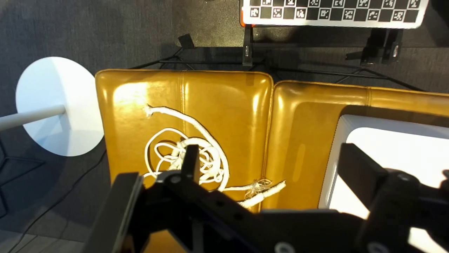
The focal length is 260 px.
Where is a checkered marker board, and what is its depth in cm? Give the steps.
Location: (356, 13)
Edges: (243, 14), (424, 14)
Size in pixels = 424 - 243 = 181 px
Real size ≈ 30.6 cm
Depth = focal length · real size / size in pixels = 260 · 30.6 / 181 = 44.0 cm
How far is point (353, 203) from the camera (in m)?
0.547
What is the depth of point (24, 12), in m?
1.433
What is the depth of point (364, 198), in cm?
13.2
